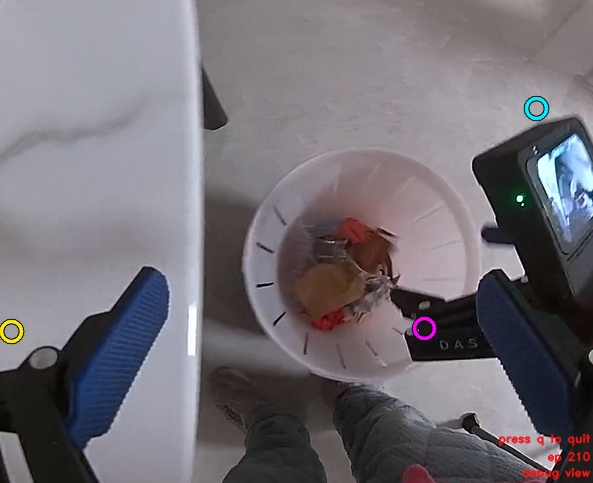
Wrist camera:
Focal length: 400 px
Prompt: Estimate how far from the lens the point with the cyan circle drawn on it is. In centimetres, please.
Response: 99.1

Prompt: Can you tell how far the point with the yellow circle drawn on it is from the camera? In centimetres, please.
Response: 17.9

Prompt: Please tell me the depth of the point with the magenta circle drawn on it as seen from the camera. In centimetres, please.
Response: 22.0

